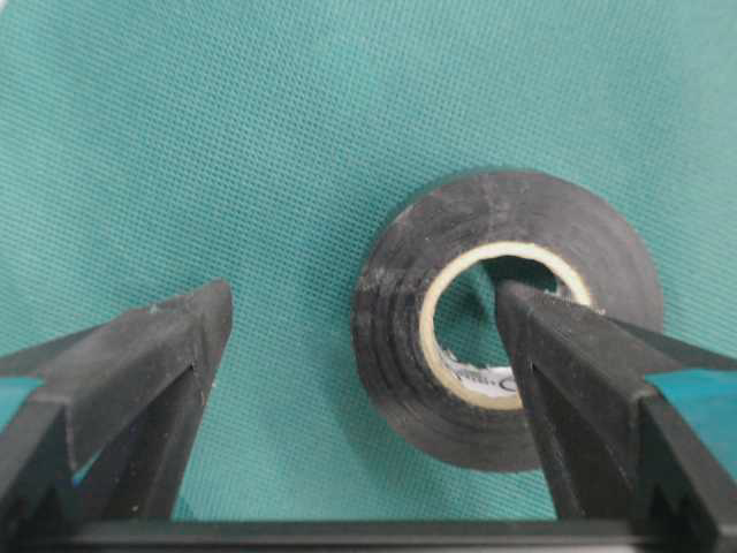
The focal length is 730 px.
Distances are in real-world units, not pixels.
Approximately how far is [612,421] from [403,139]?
0.283 ft

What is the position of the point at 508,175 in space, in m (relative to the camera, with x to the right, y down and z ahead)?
(0.030, -0.019, 0.149)

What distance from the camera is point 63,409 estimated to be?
0.093 metres

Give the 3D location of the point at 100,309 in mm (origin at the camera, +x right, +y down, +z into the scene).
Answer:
(-62, 9, 177)

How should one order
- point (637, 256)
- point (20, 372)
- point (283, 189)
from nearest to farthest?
1. point (20, 372)
2. point (637, 256)
3. point (283, 189)

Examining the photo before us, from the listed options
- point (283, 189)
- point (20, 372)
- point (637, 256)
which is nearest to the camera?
point (20, 372)

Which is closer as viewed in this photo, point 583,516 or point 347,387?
point 583,516

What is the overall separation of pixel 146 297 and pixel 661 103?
12.8cm

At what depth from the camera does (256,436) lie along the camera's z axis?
7.15 inches

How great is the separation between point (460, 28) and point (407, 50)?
13mm

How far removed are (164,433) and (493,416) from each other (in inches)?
2.63

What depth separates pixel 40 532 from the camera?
86 millimetres

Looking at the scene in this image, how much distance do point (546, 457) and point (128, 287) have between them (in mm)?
103

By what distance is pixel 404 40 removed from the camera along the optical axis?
0.542 ft

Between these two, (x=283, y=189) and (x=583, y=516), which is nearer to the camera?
(x=583, y=516)

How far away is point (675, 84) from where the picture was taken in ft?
0.544

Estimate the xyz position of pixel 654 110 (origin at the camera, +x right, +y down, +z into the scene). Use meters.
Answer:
(0.067, -0.037, 0.167)

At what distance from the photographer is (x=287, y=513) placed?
185 millimetres

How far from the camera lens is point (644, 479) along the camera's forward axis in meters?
0.098

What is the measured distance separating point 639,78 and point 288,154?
0.082 metres

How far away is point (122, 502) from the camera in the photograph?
125mm

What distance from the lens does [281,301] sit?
0.576 ft

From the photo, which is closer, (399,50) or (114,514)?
(114,514)
